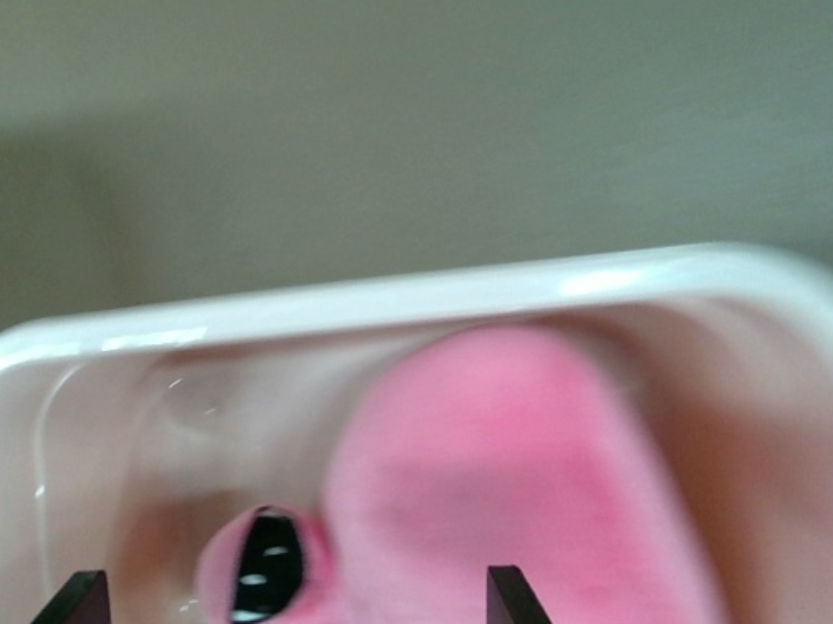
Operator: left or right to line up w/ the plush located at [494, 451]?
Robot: right
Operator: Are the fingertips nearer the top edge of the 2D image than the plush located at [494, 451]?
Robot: no
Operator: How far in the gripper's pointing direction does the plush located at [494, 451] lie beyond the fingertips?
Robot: ~0.104 m
